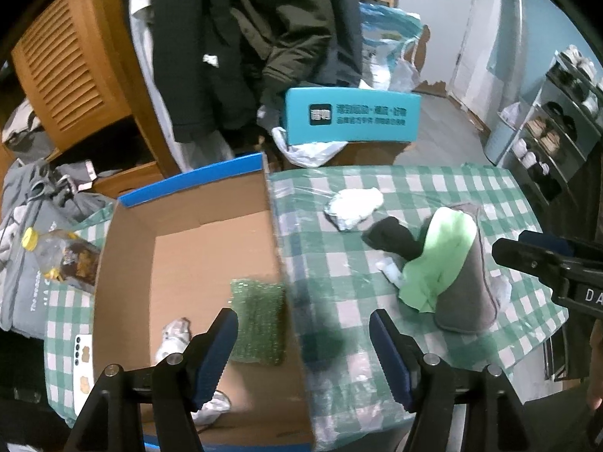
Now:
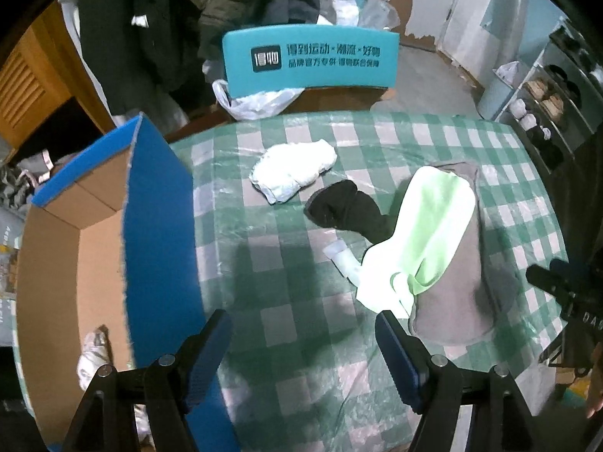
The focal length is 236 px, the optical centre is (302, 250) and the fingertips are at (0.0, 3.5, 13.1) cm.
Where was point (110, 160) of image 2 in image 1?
[223, 180]
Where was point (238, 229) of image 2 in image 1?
[319, 246]
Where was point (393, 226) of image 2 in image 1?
[421, 249]
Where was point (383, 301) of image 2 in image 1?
[416, 300]
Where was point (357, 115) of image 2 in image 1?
[394, 169]
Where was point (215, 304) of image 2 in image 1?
[304, 298]
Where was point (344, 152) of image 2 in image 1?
[386, 197]
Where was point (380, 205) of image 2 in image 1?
[413, 234]
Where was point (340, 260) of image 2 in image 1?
[388, 271]
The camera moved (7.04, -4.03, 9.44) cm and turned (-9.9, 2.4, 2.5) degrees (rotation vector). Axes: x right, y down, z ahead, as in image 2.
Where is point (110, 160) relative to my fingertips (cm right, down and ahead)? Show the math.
Same point in image 1: (223, 180)
Lens distortion: too large to triangulate
Depth by eye ~ 16.2 cm
Right of the camera ~ -18.9 cm
Down from the camera ~ -8.9 cm
Offset = (right, down, depth) - fingertips = (-18.9, -8.9, 16.2) - (0.0, 3.5, 13.1) = (-18.9, -12.4, 3.1) cm
If I closed now, would that point be between the fingertips? no
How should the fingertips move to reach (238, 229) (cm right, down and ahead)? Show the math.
Same point in image 1: (319, 246)
Lens distortion: small
Corrected for the turn = (319, 246) rotated by (9.9, -2.4, -2.5) degrees = (308, 204)
Disparity in x = 308 - 238 = 70 px
Pixels from centre = 308 - 302 = 6 px
Depth = (focal length * move right - pixels from centre * move ahead) / disparity = (236 * 7.04 - 6 * 9.44) / 70 = (1661.44 - 56.64) / 70 = 1604.8 / 70 = 22.9 cm
Right of the camera = (x - centre x) * depth / focal length = (238 - 302) * 22.9 / 236 = -6.2 cm
Down from the camera = (y - centre y) * depth / focal length = (229 - 250) * 22.9 / 236 = -2.0 cm
Offset = (right, down, depth) - fingertips = (-6.2, -2.0, 22.9) - (0.0, 3.5, 13.1) = (-6.2, -5.5, 9.8) cm
If I closed now, would that point be between the fingertips? no
